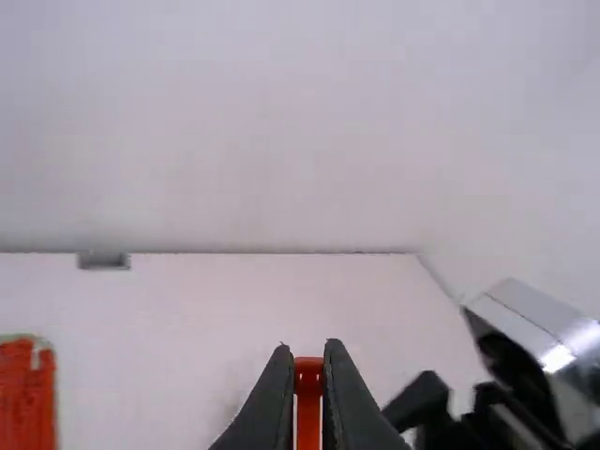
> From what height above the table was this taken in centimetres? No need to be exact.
~43 cm
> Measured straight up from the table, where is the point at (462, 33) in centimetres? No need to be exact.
~48 cm
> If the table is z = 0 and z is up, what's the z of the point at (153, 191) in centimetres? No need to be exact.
~11 cm
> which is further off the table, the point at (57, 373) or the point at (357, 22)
the point at (357, 22)
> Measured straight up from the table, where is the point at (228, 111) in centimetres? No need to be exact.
~25 cm
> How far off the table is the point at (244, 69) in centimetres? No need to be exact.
~31 cm
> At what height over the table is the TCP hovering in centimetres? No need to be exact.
~36 cm
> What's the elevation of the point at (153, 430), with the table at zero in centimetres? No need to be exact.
~0 cm
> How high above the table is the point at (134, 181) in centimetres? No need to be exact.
~12 cm
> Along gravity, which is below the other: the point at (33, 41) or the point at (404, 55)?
the point at (33, 41)
